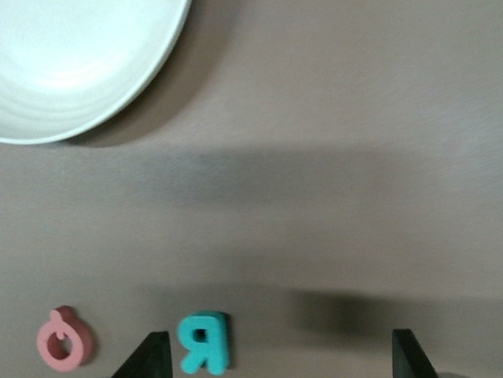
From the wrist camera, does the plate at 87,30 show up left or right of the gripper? Left, judging by the image.
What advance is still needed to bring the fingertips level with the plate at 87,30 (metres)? Something like 0.06 m.
